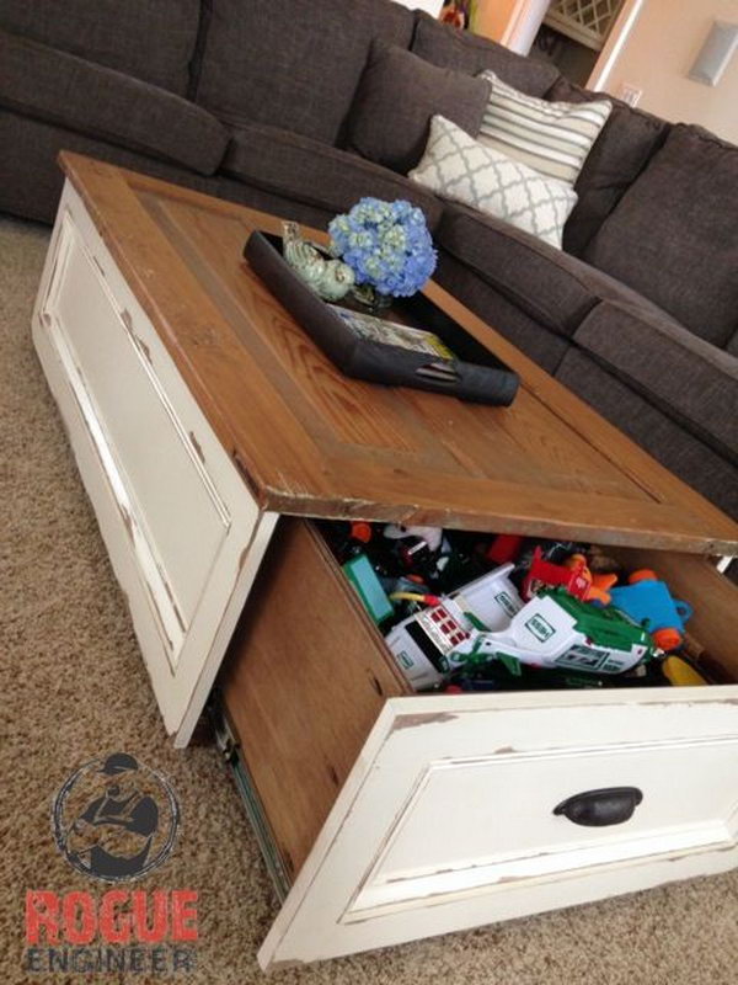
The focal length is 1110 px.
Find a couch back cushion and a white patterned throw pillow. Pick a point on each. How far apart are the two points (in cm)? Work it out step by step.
Couch back cushion: at (607, 161), depth ≈ 358.0 cm
White patterned throw pillow: at (493, 182), depth ≈ 333.1 cm
Gap in the image plane ≈ 41.5 cm
Depth gap = 358.0 - 333.1 = 24.9 cm
Straight-line distance = √(gap in the image plane² + depth gap²) = √(41.5² + 24.9²) = 48.4 cm
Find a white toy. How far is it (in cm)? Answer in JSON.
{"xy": [556, 638], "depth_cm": 154.0}
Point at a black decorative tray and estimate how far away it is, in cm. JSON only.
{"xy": [381, 355], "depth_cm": 171.5}
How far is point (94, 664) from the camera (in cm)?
168.4
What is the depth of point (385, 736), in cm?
129.8
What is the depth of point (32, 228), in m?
2.981
